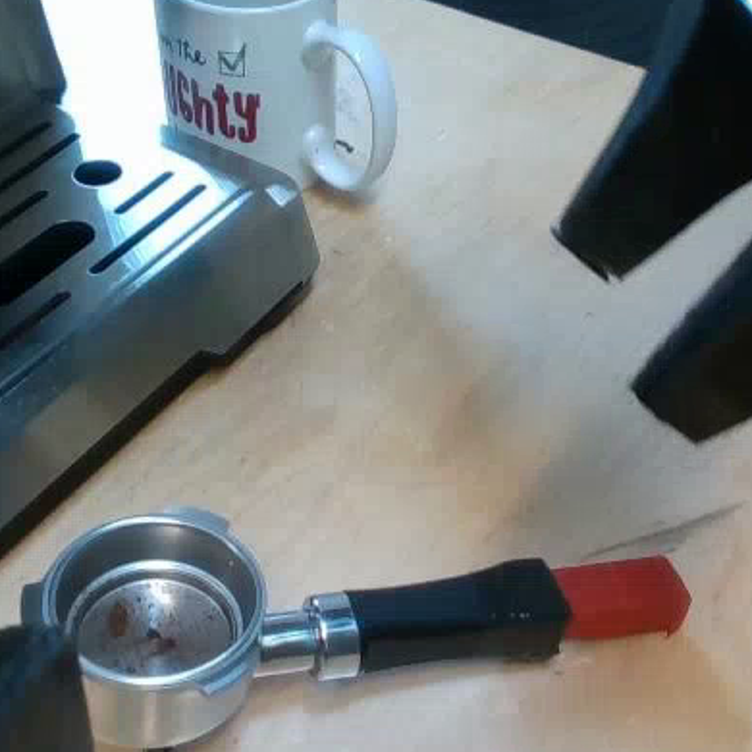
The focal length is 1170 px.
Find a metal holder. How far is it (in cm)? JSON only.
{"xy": [161, 617], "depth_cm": 33.7}
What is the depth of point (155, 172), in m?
0.467
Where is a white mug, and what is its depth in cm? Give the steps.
Position in the image: (261, 58)
Endpoints: (162, 69), (386, 69)
Apparent size = 386 − 162 = 224 px
Actual size ≈ 10.4 cm
Depth = focal length × actual size ÷ apparent size = 1170 × 10.4 ÷ 224 = 54.3 cm
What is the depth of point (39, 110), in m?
0.493
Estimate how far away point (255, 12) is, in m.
0.488
